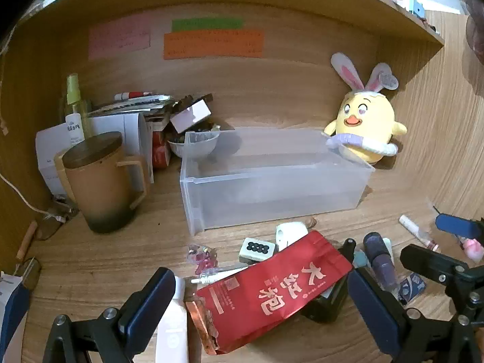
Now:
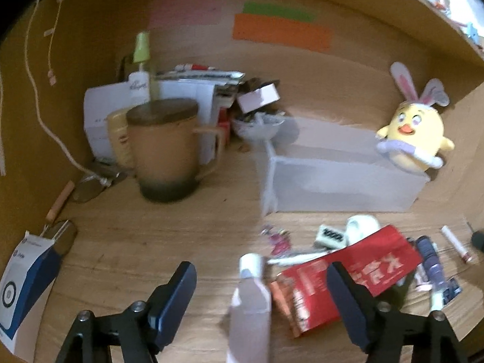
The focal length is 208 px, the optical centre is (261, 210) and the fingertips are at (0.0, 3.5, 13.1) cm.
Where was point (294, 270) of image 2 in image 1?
[207, 289]
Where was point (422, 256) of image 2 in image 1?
[368, 256]
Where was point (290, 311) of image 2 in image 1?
[206, 329]
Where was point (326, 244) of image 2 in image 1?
[250, 258]
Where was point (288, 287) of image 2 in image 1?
[202, 306]
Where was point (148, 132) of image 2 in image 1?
[79, 172]
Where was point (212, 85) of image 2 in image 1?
[138, 113]
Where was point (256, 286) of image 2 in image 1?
[175, 307]
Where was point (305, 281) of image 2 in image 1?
[215, 300]
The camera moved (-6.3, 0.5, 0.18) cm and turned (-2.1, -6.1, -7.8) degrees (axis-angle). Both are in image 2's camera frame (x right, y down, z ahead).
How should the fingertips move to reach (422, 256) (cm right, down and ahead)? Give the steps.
Match in image 1: (368, 256)
Lens distortion: too large to triangulate
Depth ≈ 20.0 cm
Right of the camera ≈ 20.2 cm
Down from the camera ≈ 5.8 cm
From the fingertips = (right, down, depth) - fingertips = (20.2, 5.8, 20.0) - (0.0, 3.5, 13.1) = (20.2, 2.3, 6.9) cm
Between the fingers? no
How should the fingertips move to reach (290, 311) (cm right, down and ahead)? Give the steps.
Match in image 1: (206, 329)
Lens distortion: too large to triangulate
Depth ≈ 14.5 cm
Right of the camera ≈ 2.2 cm
Down from the camera ≈ 7.7 cm
From the fingertips = (right, down, depth) - fingertips = (2.2, 7.7, 14.5) - (0.0, 3.5, 13.1) = (2.2, 4.2, 1.4) cm
Between the fingers? no
